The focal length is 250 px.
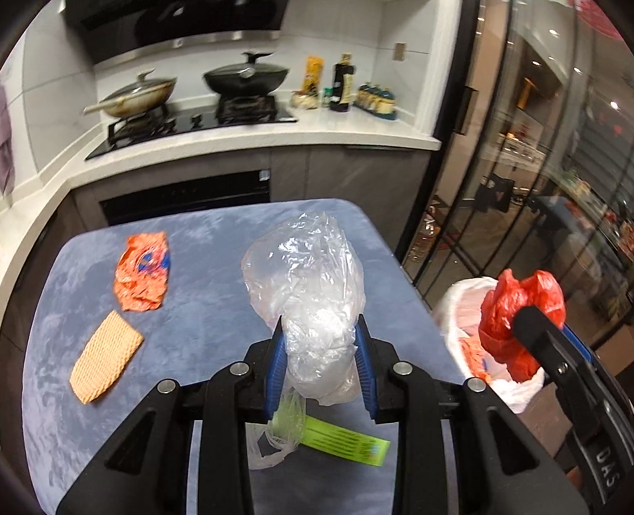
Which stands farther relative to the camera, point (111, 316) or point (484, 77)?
point (484, 77)

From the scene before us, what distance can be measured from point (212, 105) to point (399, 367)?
1.194m

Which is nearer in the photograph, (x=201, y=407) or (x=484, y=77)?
(x=201, y=407)

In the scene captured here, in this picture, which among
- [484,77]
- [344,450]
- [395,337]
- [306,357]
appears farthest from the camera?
[484,77]

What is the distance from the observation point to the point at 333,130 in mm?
697

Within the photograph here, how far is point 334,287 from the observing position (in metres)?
0.118

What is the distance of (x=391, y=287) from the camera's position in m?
0.368

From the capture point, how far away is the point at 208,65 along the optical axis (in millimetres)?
800

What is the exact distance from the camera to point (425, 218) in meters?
1.122

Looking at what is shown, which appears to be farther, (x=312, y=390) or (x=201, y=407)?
(x=312, y=390)

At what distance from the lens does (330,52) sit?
920 millimetres

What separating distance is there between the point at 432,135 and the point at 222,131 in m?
0.791

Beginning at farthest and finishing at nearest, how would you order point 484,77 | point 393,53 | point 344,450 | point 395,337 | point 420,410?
1. point 393,53
2. point 484,77
3. point 395,337
4. point 344,450
5. point 420,410

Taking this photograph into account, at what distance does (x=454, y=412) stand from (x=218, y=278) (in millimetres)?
337

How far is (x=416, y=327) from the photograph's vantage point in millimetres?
320

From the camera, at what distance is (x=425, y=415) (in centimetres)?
5.5

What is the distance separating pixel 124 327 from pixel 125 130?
2.752ft

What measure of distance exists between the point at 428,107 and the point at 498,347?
3.272 ft

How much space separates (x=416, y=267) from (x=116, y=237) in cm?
127.0

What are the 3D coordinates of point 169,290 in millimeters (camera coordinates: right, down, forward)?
(-212, 47, 312)

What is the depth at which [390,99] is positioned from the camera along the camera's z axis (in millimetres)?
893

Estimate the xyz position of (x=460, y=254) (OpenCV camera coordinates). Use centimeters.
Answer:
(58.4, -1.1, 89.9)

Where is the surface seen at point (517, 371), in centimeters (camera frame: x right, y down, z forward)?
(12.3, 7.1, 10.4)
